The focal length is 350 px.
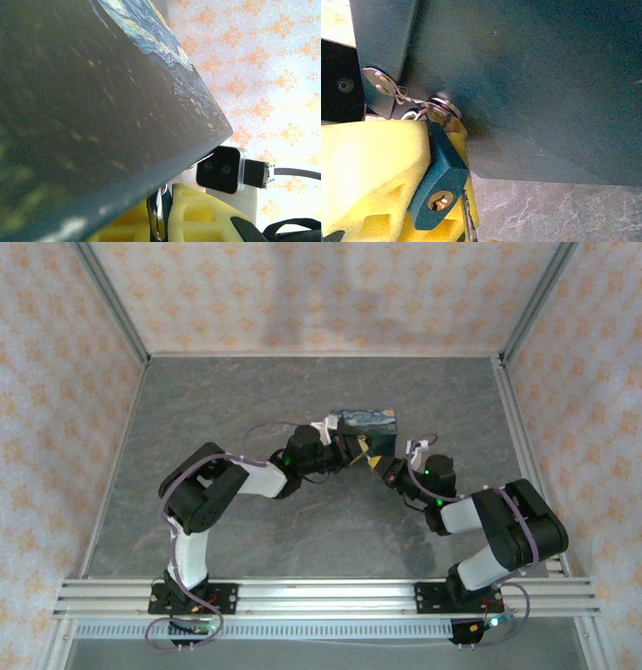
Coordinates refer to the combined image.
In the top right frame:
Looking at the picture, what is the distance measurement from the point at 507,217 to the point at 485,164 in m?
0.154

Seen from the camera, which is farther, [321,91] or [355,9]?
[321,91]

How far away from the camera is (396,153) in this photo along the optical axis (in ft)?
0.324

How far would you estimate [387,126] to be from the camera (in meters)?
0.103

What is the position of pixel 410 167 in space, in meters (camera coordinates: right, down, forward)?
(-0.020, 0.013, 0.097)

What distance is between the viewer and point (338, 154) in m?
0.104

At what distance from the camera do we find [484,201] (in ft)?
1.083

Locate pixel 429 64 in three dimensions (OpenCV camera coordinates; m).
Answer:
(-0.013, -0.014, 0.088)

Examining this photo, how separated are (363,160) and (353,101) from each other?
87 millimetres

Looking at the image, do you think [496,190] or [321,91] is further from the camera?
[496,190]

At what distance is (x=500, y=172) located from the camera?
13.8 cm

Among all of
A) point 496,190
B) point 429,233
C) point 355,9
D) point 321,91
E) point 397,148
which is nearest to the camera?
point 355,9

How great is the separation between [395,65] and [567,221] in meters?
0.153

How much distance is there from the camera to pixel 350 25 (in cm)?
82.6

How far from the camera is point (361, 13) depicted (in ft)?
0.260

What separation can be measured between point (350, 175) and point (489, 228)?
230 mm

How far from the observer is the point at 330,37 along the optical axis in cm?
80.4

